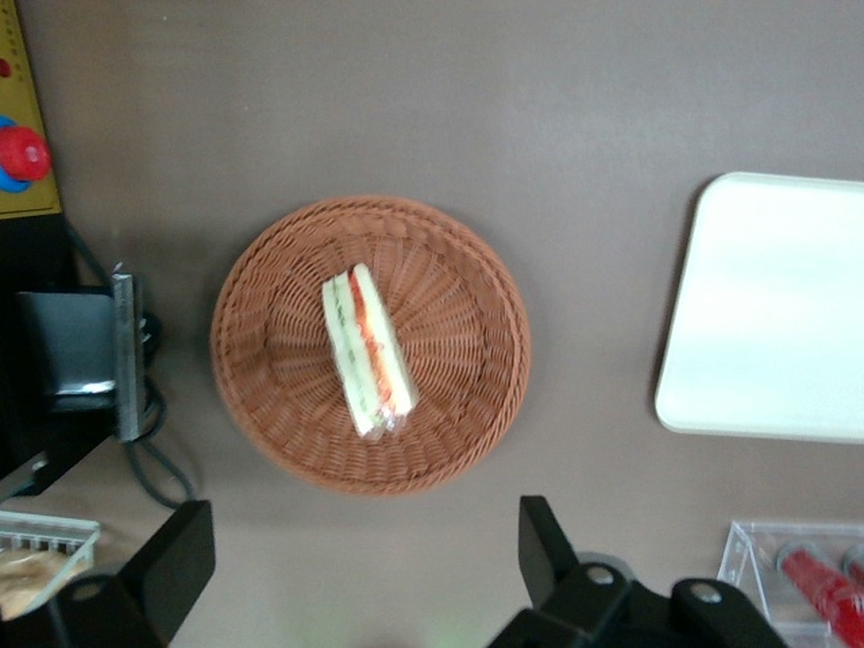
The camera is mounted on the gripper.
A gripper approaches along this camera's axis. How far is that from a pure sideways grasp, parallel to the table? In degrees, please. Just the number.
74
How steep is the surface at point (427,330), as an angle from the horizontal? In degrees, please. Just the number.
2
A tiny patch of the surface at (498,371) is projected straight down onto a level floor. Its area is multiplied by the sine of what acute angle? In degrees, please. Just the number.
29
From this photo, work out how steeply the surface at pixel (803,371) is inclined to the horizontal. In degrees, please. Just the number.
0
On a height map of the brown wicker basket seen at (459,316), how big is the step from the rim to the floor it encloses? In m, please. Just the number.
0.043
